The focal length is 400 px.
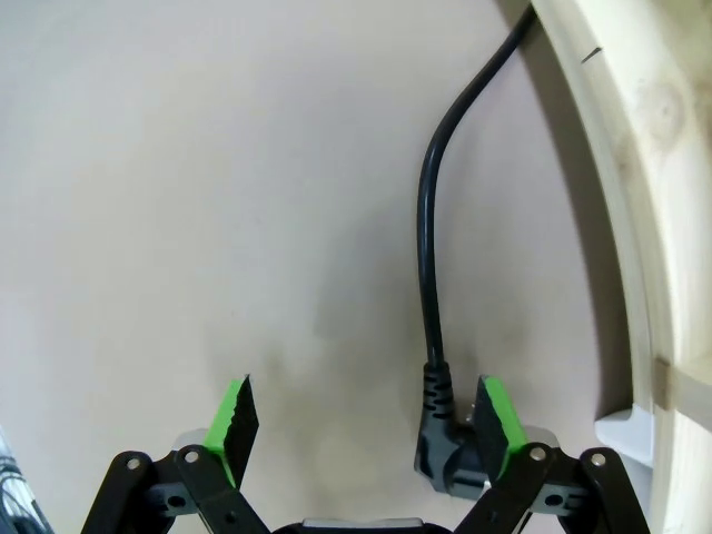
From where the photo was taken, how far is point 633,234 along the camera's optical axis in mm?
121

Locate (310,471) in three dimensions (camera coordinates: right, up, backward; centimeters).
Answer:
(-2.4, -10.0, -19.0)

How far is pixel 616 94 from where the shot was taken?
0.105 m

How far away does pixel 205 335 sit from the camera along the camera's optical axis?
18.6 cm

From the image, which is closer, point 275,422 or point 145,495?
point 145,495

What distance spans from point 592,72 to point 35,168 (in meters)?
0.291

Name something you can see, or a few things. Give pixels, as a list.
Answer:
- thin black power cable (428,257)

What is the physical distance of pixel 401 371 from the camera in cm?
18.3

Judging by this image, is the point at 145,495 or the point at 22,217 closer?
the point at 145,495

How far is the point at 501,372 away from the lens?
0.591 feet

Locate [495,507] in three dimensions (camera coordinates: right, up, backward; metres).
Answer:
(0.029, -0.049, -0.072)

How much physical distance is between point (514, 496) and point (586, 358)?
0.131 metres

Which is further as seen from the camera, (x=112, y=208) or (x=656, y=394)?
(x=112, y=208)

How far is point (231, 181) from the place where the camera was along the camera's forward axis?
18.0cm

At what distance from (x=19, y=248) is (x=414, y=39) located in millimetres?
259

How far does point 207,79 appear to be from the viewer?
0.176 metres

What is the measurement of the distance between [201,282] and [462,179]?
0.131 meters

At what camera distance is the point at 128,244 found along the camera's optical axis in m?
0.184
